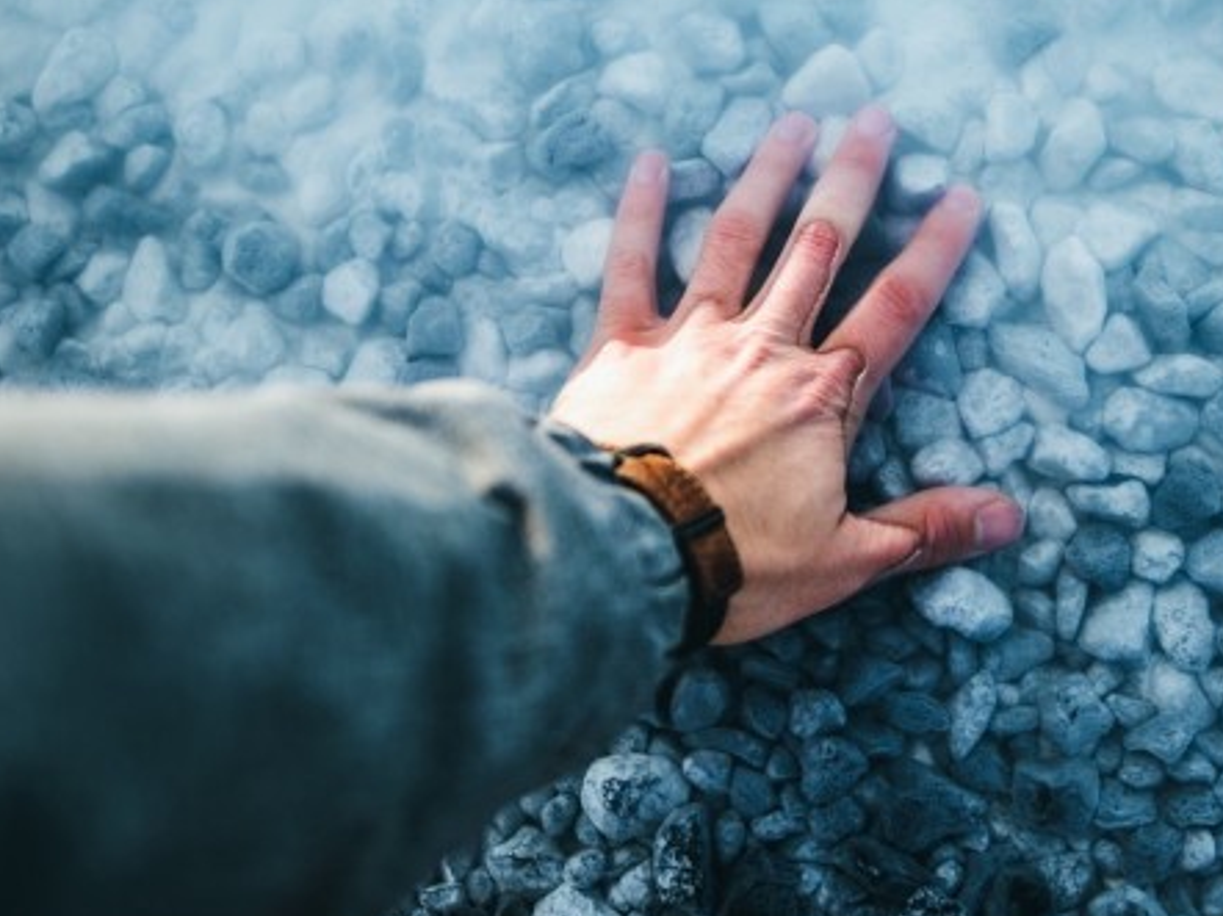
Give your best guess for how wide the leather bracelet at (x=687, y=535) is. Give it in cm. Approx. 1.9 cm.
